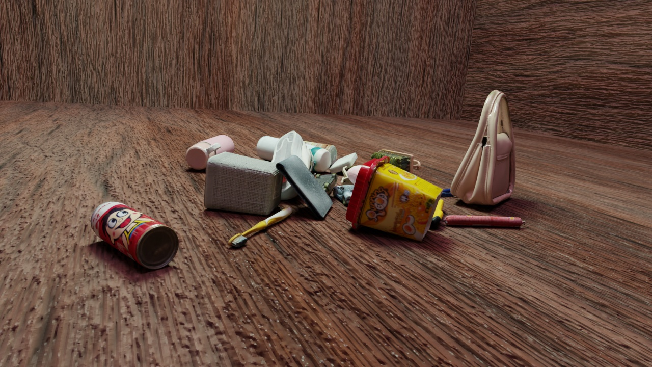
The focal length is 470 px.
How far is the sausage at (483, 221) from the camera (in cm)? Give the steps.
Edge pixels: (443, 219), (523, 222)
Actual size across the view ≈ 14.1 cm
Size in the image = √((523 − 443)² + (222 − 219)²) = 80 px
Distance from the camera = focal length × actual size ÷ size in the image = 470 × 14.1 ÷ 80 = 82.8 cm
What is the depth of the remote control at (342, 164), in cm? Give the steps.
Edge pixels: (327, 171), (357, 156)
Actual size across the view ≈ 8.7 cm
Size in the image = √((357 − 327)² + (171 − 156)²) = 34 px
Distance from the camera = focal length × actual size ÷ size in the image = 470 × 8.7 ÷ 34 = 120.3 cm
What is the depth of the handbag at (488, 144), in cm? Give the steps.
Edge pixels: (505, 95), (462, 201)
Actual size across the view ≈ 24.1 cm
Size in the image = √((505 − 462)² + (201 − 95)²) = 114 px
Distance from the camera = focal length × actual size ÷ size in the image = 470 × 24.1 ÷ 114 = 99.4 cm
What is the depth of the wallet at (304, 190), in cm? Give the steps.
Edge pixels: (284, 159), (328, 211)
Actual size across the view ≈ 12.0 cm
Size in the image = √((328 − 284)² + (211 − 159)²) = 68 px
Distance from the camera = focal length × actual size ÷ size in the image = 470 × 12.0 ÷ 68 = 82.9 cm
